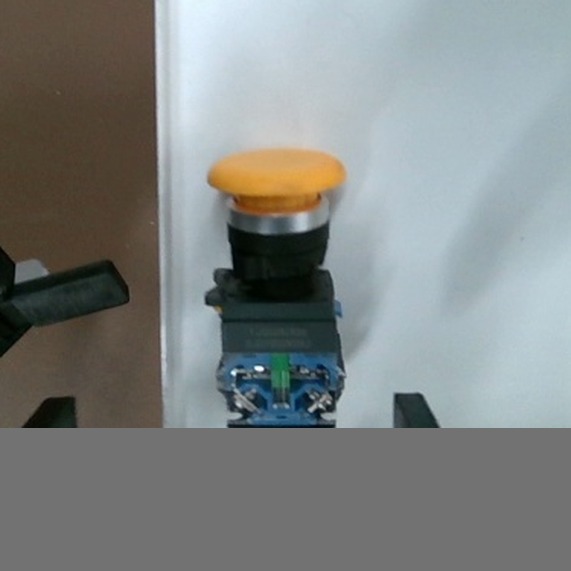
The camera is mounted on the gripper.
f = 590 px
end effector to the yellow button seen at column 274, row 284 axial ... 11 cm
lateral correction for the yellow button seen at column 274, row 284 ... right
